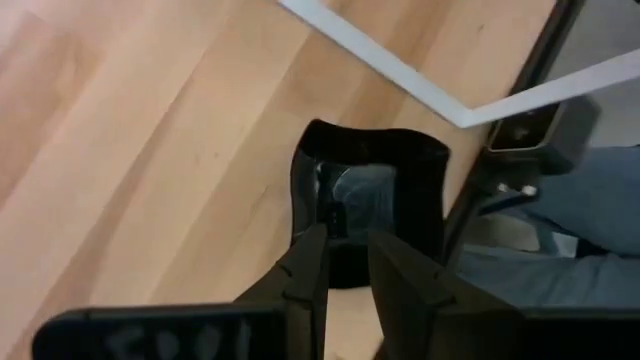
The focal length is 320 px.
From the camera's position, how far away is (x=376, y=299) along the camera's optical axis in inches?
3.69

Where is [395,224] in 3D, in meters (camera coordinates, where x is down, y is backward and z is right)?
(0.026, -0.202, 0.045)

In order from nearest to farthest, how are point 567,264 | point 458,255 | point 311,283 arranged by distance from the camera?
point 311,283
point 458,255
point 567,264

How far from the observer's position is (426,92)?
0.706 feet

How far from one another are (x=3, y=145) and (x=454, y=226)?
26.8cm

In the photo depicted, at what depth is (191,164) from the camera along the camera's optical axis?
7.51 inches

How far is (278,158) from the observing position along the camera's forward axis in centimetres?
20.1

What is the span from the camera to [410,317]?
0.227 ft

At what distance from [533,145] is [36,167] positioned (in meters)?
0.275

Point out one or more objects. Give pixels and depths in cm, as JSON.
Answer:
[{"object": "wavy-edged plate", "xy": [401, 180], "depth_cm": 20.4}]

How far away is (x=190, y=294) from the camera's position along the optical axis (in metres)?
0.191

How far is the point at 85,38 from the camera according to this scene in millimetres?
179

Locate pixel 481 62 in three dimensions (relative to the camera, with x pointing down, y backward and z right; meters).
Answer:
(-0.085, -0.226, 0.112)

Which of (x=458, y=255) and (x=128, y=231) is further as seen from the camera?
(x=458, y=255)

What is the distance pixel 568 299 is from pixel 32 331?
67.8 cm

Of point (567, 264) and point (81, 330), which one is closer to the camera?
point (81, 330)

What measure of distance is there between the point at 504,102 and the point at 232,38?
16.5 centimetres

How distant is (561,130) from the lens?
173mm
